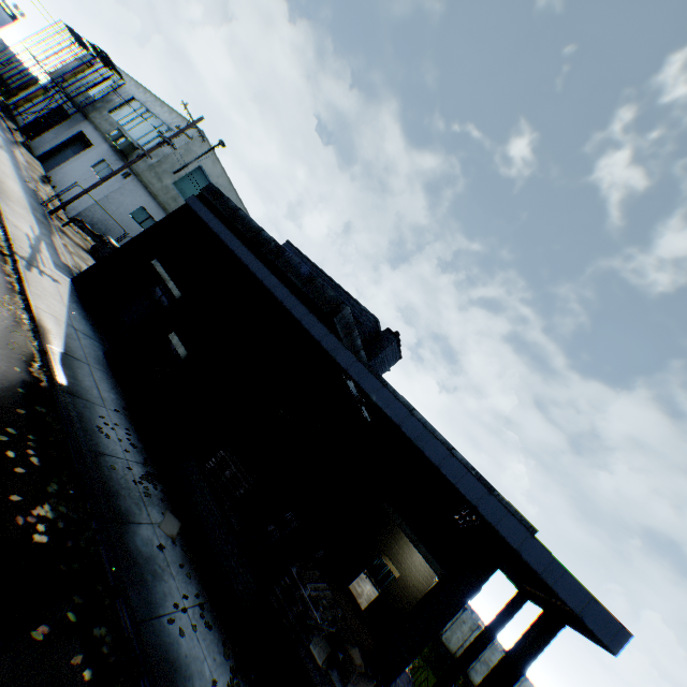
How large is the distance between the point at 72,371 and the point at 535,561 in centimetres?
1157

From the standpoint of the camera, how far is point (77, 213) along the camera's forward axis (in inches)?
834

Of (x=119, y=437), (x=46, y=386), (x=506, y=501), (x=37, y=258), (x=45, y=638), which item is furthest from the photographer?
(x=37, y=258)

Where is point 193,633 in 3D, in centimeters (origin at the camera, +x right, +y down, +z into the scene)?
(-285, 553, 655)

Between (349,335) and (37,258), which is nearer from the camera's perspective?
(349,335)

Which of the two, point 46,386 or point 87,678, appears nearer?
point 87,678

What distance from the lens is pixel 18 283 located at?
1062cm

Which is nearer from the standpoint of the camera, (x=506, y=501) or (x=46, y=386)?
(x=46, y=386)

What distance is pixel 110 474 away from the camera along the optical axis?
7715 millimetres

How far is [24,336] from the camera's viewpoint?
9016 millimetres

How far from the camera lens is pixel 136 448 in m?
9.42

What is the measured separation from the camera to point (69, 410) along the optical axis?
8.09 meters

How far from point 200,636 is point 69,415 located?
5.51 meters

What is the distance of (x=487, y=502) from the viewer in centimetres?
625

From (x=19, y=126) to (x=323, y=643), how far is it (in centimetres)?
4381

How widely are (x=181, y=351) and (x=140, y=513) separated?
16.5 feet

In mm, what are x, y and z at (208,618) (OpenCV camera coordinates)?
(-2813, 5749, 7172)

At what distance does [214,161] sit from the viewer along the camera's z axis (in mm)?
24047

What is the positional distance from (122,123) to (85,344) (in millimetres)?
23710

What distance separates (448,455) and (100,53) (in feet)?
129

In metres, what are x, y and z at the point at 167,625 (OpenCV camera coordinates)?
(-3.16, 5.07, 6.18)

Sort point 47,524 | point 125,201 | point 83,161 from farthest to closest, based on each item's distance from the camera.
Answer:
point 83,161
point 125,201
point 47,524

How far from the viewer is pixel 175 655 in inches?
231
